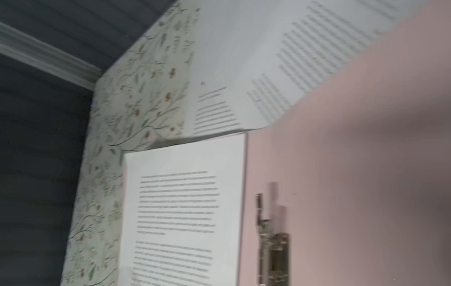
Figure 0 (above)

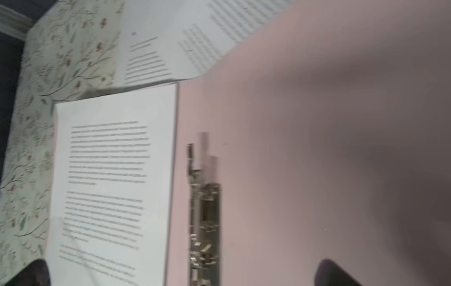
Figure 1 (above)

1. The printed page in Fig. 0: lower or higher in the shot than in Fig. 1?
lower
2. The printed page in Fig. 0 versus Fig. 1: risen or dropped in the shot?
dropped
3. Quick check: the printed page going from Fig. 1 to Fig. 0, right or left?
right
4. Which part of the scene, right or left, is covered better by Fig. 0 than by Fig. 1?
left
